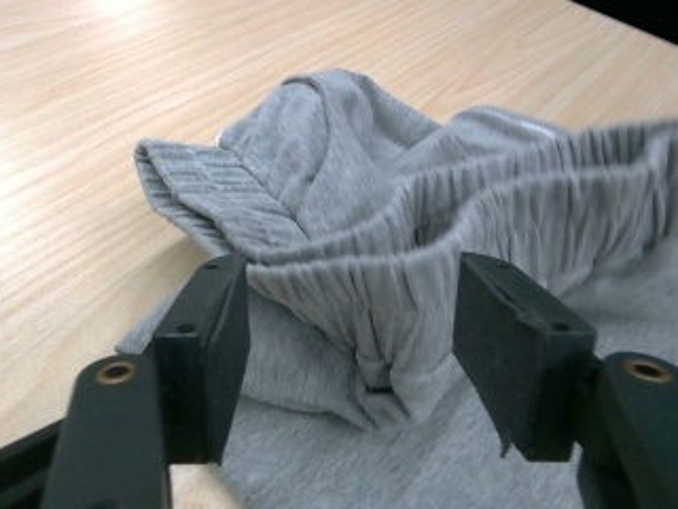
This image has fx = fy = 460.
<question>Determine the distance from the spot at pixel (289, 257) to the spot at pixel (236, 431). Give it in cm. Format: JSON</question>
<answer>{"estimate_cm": 6.8}</answer>
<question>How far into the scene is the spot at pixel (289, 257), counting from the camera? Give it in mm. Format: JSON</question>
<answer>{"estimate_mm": 176}</answer>
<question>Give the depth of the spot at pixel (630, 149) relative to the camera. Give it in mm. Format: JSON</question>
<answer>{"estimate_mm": 176}</answer>
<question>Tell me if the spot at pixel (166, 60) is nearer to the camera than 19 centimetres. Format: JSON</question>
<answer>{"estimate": false}</answer>
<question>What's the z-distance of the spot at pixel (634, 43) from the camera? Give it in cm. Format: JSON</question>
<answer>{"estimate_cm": 42.2}</answer>
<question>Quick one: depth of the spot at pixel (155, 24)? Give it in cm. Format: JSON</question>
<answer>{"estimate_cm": 33.3}</answer>
